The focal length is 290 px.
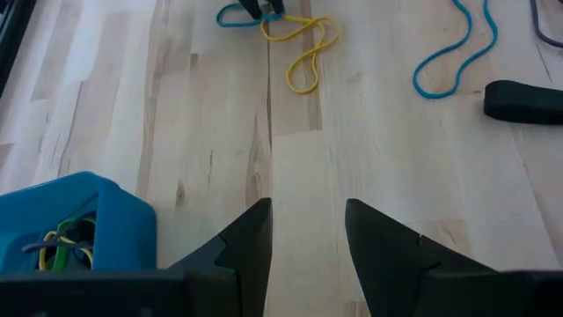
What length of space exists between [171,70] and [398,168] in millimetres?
246

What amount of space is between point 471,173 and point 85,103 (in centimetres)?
38.1

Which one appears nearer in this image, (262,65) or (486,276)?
(486,276)

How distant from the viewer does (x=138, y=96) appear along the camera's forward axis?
0.986 feet

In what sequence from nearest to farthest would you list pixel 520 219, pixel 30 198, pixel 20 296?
pixel 20 296
pixel 520 219
pixel 30 198

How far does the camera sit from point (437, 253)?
0.07 metres

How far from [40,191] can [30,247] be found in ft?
0.16

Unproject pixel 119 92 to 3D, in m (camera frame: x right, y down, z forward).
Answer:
(-0.181, -0.076, 0.311)

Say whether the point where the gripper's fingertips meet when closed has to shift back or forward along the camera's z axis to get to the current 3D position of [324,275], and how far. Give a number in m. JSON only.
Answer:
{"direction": "forward", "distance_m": 0.087}

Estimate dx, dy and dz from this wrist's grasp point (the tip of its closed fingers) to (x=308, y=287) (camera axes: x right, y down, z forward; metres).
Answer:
(0.007, 0.068, 0.087)

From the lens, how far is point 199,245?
22.7 centimetres

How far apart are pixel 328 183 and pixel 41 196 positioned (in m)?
0.22

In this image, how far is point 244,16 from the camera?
0.985 ft

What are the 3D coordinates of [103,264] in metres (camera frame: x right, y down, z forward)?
(-0.113, 0.065, 0.177)

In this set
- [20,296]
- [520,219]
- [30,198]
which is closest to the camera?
[20,296]

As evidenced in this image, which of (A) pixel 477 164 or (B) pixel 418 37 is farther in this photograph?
(B) pixel 418 37

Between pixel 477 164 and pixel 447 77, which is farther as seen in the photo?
pixel 447 77

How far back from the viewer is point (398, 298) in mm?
68

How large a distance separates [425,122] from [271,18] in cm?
18.3

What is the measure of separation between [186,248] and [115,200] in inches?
2.59

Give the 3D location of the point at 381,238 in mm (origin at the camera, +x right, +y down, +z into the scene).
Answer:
(26, 20, 75)

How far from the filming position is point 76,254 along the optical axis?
0.737ft

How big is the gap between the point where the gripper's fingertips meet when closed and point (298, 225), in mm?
107

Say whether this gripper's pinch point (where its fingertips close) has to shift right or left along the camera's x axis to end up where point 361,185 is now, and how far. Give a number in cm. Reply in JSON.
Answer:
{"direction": "right", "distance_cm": 4.8}

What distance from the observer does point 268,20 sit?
289 mm

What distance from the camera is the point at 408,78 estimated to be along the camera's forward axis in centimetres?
23.0

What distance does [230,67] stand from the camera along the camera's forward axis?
0.923 feet
